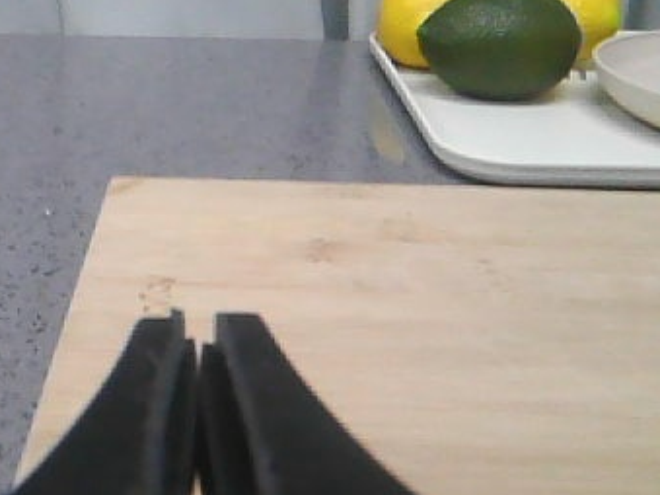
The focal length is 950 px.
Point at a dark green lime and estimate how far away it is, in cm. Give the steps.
Pixel: (501, 41)
Edge pixels: (421, 42), (579, 42)
Apparent size = 579 - 421 = 158 px
True size: about 8.4 cm
Depth = focal length * true size / apparent size = 950 * 8.4 / 158 = 50.5 cm
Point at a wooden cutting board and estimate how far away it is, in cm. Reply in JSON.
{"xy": [583, 369], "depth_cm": 26.7}
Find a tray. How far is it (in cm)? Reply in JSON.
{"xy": [567, 139], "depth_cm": 48.6}
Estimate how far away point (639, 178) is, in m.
0.424
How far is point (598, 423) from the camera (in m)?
0.244
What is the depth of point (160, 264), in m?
0.319
